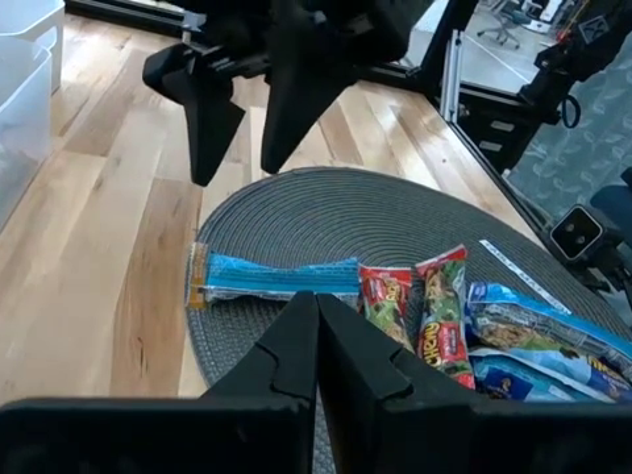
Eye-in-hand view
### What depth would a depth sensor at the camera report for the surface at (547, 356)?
The surface at (547, 356) sits about 29.9 centimetres away.

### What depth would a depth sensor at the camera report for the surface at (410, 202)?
The surface at (410, 202) sits about 45.6 centimetres away.

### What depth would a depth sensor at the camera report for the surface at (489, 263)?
The surface at (489, 263) sits about 40.7 centimetres away.

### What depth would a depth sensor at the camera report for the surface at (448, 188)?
The surface at (448, 188) sits about 51.1 centimetres away.

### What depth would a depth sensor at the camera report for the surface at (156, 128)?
The surface at (156, 128) sits about 42.9 centimetres away.

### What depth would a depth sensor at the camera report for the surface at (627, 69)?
The surface at (627, 69) sits about 215.0 centimetres away.

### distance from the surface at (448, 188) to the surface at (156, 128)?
Straight line: 33.3 centimetres.

